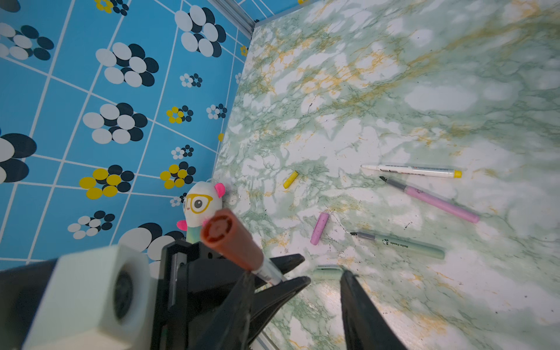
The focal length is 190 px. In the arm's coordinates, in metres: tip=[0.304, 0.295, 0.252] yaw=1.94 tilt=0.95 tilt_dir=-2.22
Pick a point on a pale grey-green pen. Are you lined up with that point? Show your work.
Pale grey-green pen: pixel (403, 245)
Where the gripper would land if lowered straight down: (390, 253)
Offset right in the image ≈ 0.018 m
Offset up in the image ≈ 0.011 m
Image right, in the arm's axes = (cos(yaw), sin(yaw)) = (cos(1.94), sin(1.94)) = (-0.361, 0.933)
Image up, in the arm's axes = (-sin(yaw), cos(yaw)) = (-0.933, -0.361)
Move = offset right × image right + offset up × image up = 0.018 × (-0.361, 0.933) + 0.011 × (-0.933, -0.361) = (-0.017, 0.013) m
Goal = tip + move = (0.304, 0.295) + (-0.017, 0.013) = (0.287, 0.308) m
Distance to move = √((-0.017)² + 0.013²) = 0.021 m
Lined up (within 0.02 m)? 0.021 ≥ 0.02, so no
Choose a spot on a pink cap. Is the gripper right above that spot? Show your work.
Pink cap: pixel (320, 228)
Where the gripper would land if lowered straight down: (390, 253)
Offset right in the image ≈ -0.108 m
Offset up in the image ≈ 0.035 m
Image right, in the arm's axes = (cos(yaw), sin(yaw)) = (cos(1.94), sin(1.94)) = (-0.361, 0.933)
Image up, in the arm's axes = (-sin(yaw), cos(yaw)) = (-0.933, -0.361)
Move = offset right × image right + offset up × image up = -0.108 × (-0.361, 0.933) + 0.035 × (-0.933, -0.361) = (0.006, -0.113) m
Goal = tip + move = (0.304, 0.295) + (0.006, -0.113) = (0.310, 0.182) m
Distance to move = √(0.006² + (-0.113)²) = 0.113 m
Lined up (within 0.02 m)? 0.113 ≥ 0.02, so no
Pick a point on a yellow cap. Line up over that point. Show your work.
Yellow cap: pixel (290, 178)
Where the gripper would land if lowered straight down: (390, 253)
Offset right in the image ≈ -0.171 m
Offset up in the image ≈ 0.129 m
Image right, in the arm's axes = (cos(yaw), sin(yaw)) = (cos(1.94), sin(1.94)) = (-0.361, 0.933)
Image up, in the arm's axes = (-sin(yaw), cos(yaw)) = (-0.933, -0.361)
Move = offset right × image right + offset up × image up = -0.171 × (-0.361, 0.933) + 0.129 × (-0.933, -0.361) = (-0.059, -0.206) m
Goal = tip + move = (0.304, 0.295) + (-0.059, -0.206) = (0.245, 0.089) m
Distance to move = √((-0.059)² + (-0.206)²) = 0.214 m
Lined up to begin with (within 0.02 m)? 0.214 ≥ 0.02, so no
